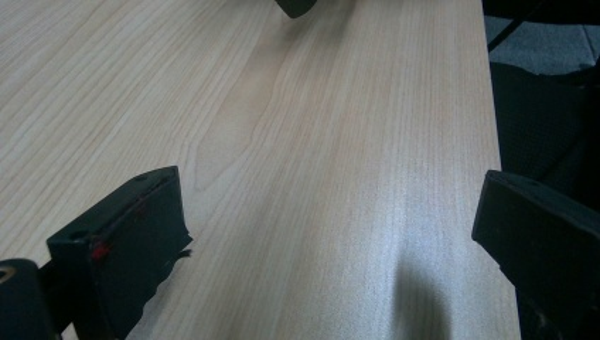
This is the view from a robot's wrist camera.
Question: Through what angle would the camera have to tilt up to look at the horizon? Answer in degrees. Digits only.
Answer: 56

